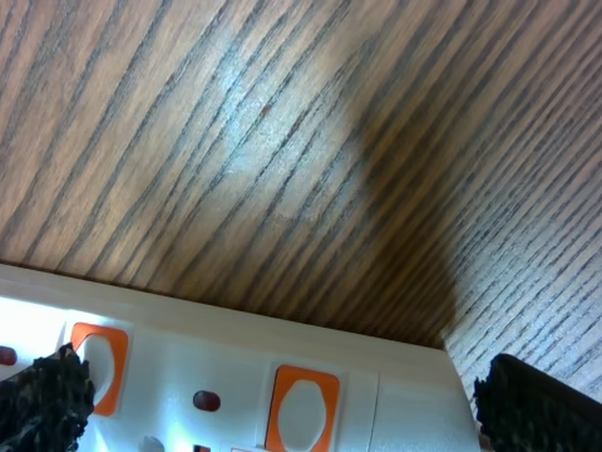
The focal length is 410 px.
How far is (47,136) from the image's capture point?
111 millimetres

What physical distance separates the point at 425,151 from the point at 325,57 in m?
0.033

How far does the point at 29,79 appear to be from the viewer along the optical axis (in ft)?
0.351

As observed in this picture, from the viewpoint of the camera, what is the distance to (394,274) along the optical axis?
0.110m

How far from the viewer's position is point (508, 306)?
109 millimetres

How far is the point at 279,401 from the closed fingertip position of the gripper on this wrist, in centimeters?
0.9

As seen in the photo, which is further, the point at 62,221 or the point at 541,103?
the point at 62,221

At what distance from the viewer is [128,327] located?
0.328 feet

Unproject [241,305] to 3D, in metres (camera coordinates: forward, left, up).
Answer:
(0.118, 0.017, -0.023)

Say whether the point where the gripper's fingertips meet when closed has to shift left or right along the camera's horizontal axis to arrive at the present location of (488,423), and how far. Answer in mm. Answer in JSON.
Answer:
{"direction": "right", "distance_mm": 47}

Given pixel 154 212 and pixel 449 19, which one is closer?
pixel 449 19

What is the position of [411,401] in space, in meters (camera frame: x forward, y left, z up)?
(0.098, -0.026, -0.042)

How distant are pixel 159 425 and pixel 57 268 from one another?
5.8cm

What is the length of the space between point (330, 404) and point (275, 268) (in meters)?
0.038

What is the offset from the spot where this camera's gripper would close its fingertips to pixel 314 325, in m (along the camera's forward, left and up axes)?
(0.022, -0.006, 0.006)

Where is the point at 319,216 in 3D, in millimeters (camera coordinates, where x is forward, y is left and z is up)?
(108, -5, 3)

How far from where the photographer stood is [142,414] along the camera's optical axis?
0.330ft

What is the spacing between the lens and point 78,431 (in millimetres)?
88

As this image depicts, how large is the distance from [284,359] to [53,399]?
0.049 meters

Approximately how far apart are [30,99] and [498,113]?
12.1 centimetres

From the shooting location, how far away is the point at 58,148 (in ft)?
0.365

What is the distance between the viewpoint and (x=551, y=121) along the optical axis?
96 mm

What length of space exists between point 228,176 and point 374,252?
0.044 meters
